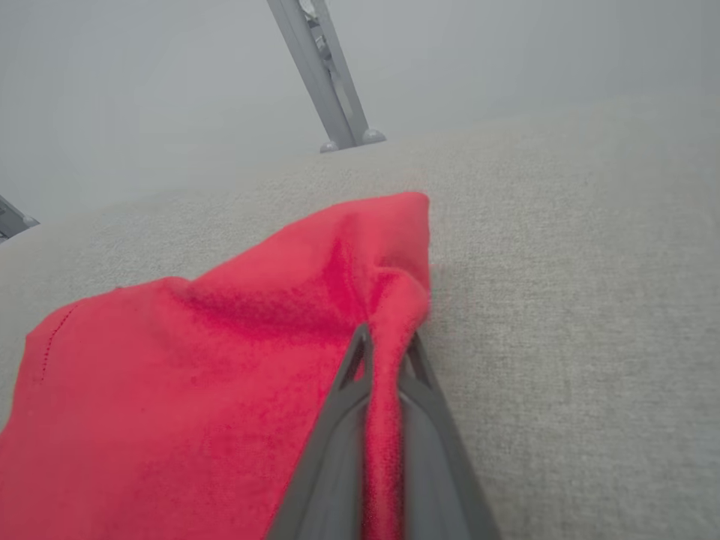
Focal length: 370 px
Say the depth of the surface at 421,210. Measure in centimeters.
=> Roughly 12.7 cm
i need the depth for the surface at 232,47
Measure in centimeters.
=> Roughly 57.5 cm
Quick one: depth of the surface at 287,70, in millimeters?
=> Roughly 580 mm
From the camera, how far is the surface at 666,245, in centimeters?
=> Roughly 13.7 cm
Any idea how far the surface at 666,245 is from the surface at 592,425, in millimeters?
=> Roughly 83 mm
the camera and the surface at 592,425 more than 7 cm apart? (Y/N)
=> Y
